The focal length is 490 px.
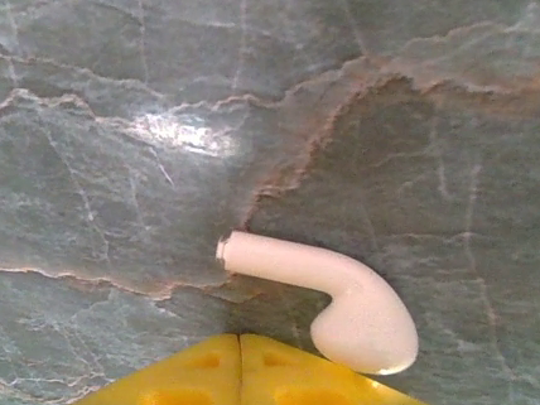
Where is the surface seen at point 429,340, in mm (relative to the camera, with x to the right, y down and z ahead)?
(26, 22, 83)

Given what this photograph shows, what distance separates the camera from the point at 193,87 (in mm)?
69

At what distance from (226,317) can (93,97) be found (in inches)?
1.77

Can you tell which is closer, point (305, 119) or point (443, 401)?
point (305, 119)

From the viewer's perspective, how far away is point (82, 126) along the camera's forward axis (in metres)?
0.08

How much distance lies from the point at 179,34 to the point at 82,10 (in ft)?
0.05

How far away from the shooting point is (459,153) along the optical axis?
66 mm

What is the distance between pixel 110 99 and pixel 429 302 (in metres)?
0.06

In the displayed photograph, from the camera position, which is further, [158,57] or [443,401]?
[443,401]

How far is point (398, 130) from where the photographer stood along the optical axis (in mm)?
66

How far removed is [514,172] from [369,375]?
0.04m

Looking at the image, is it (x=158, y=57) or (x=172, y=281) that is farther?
(x=172, y=281)

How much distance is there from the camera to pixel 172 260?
0.09 metres

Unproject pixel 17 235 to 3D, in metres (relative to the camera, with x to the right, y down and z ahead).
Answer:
(-0.049, 0.006, 0.093)

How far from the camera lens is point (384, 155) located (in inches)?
2.69

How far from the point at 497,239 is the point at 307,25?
0.130 feet

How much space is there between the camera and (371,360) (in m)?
0.08

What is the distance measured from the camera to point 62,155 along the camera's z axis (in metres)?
0.08

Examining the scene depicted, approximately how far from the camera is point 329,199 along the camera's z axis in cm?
7.4

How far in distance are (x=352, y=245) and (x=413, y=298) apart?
1.3 centimetres

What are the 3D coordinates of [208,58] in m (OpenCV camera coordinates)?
(-0.008, -0.020, 0.067)
